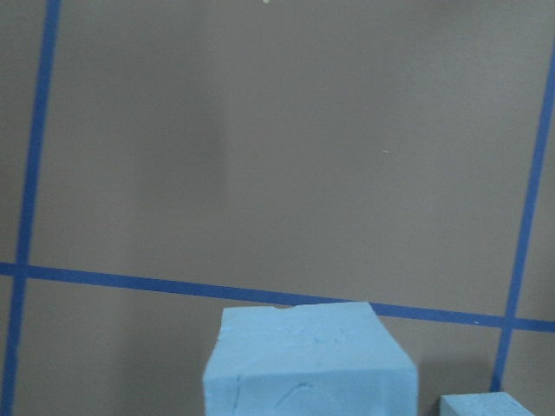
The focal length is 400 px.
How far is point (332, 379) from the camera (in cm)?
11.6
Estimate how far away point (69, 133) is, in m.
0.30
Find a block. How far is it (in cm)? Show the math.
Position in the image: (305, 360)
Opposite edges: (209, 359), (409, 359)
Size in pixels = 409 − 209 = 200 px
Physical size ≈ 6.1 cm
Distance = focal length × physical size ÷ size in pixels = 400 × 6.1 ÷ 200 = 12.2 cm
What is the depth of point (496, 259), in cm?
33.8
